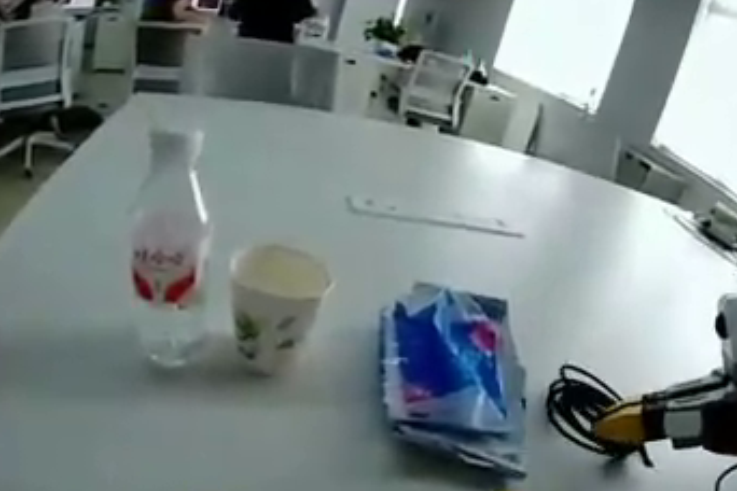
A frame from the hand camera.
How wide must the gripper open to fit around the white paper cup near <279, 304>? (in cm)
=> My estimate is 5.8 centimetres.
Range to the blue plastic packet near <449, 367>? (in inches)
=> 13.0 inches, roughly.
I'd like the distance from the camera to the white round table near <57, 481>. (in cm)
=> Depth: 21.5 centimetres.
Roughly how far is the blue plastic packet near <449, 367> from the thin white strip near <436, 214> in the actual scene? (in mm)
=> About 398 millimetres apart.
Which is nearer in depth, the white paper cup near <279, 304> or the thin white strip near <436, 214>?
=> Going with the white paper cup.
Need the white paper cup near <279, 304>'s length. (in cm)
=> About 9.3 centimetres, I think.
